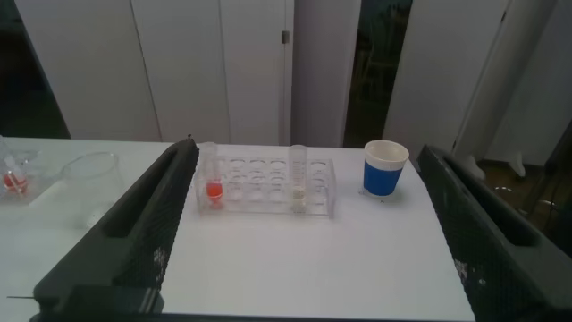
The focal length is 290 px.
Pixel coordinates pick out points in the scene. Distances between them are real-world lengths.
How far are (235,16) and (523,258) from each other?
4.340 feet

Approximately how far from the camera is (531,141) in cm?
179.5

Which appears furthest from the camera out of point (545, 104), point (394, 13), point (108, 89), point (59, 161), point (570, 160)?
point (394, 13)

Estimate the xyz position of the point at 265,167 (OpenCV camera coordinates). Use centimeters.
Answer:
(-3.2, 0.6, 52.1)

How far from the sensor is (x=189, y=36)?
1324 mm

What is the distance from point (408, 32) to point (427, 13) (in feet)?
0.352

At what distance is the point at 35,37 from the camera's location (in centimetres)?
116.1

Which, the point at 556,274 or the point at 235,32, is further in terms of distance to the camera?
the point at 235,32

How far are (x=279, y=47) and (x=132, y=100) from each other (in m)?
0.855

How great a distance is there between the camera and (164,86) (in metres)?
1.466

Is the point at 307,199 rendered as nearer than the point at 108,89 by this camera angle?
Yes

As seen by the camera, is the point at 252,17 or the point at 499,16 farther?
the point at 499,16

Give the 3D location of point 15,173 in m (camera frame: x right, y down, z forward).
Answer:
(-0.480, 0.017, 0.513)

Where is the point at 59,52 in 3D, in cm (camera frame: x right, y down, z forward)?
(-95.5, -47.7, 122.1)

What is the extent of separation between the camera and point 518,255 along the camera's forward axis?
72 millimetres

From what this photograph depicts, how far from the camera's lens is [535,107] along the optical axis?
1694 mm

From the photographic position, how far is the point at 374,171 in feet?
1.723

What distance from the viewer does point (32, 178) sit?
0.543m

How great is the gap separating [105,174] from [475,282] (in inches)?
19.10

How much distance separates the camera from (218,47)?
1345mm

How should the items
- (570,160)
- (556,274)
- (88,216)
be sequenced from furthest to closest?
(570,160), (88,216), (556,274)

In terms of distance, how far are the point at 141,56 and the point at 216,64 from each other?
1.210 ft

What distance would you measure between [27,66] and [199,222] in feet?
13.079
